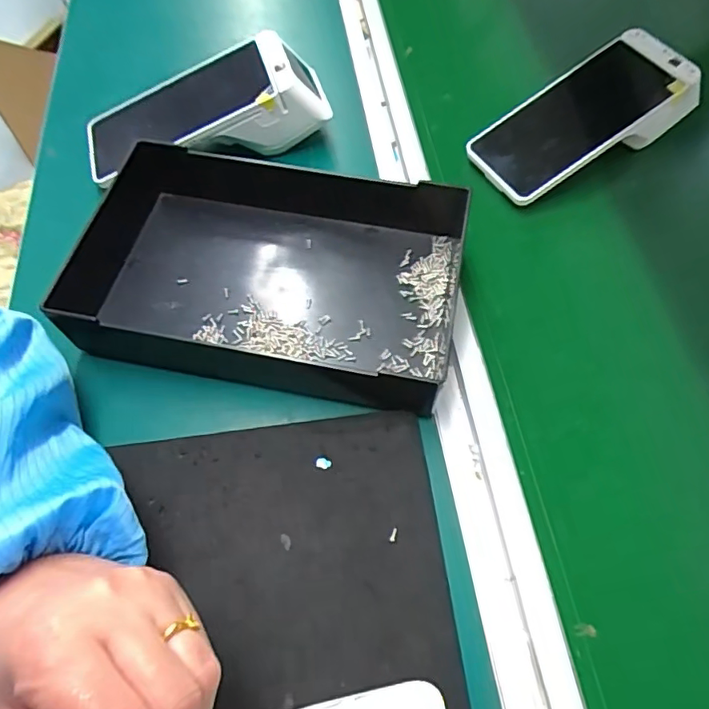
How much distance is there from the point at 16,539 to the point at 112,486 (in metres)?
0.04

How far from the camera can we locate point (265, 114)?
44.0 cm

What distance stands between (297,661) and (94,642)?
0.457 feet

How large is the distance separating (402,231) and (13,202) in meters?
0.69

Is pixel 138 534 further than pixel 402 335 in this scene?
No

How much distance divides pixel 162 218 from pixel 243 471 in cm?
23.1

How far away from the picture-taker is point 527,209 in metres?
0.47

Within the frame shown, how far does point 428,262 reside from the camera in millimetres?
406

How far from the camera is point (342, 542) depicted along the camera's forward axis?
31.1 cm

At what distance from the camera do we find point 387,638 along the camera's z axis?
0.951ft

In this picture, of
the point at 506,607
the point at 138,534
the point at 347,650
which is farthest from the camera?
the point at 506,607

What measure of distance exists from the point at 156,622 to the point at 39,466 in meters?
0.12

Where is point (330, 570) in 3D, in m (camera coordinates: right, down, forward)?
(-0.013, 0.122, 0.303)

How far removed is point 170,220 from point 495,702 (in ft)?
1.32

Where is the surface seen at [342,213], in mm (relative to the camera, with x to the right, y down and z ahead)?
(-9, -113, 430)

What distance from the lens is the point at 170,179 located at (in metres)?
0.43

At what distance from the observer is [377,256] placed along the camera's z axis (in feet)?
1.36

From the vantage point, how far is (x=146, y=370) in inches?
14.99

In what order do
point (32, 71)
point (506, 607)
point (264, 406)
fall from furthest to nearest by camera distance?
1. point (32, 71)
2. point (264, 406)
3. point (506, 607)

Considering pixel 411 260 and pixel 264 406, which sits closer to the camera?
pixel 264 406

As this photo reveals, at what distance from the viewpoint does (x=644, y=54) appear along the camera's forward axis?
0.46 metres

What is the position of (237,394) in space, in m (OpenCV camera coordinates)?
(-0.082, 0.028, 0.374)

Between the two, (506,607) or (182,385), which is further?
(182,385)
